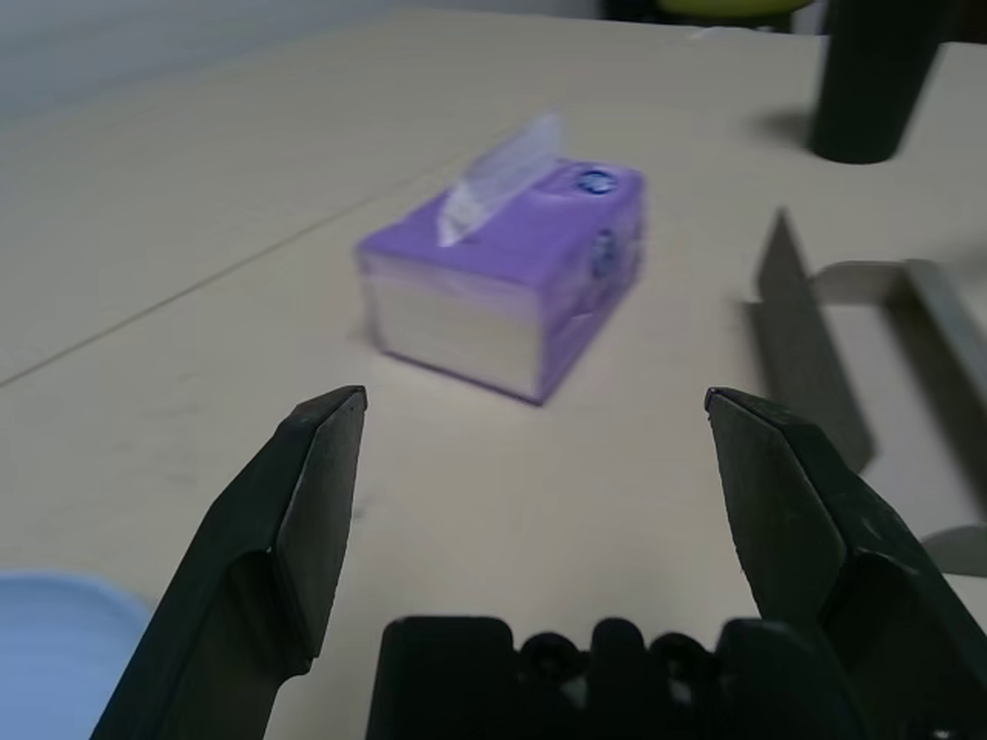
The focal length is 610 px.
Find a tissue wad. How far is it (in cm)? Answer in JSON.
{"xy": [498, 309], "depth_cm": 25.7}
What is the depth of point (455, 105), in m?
0.665
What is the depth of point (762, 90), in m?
0.594
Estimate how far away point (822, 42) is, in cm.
69.9
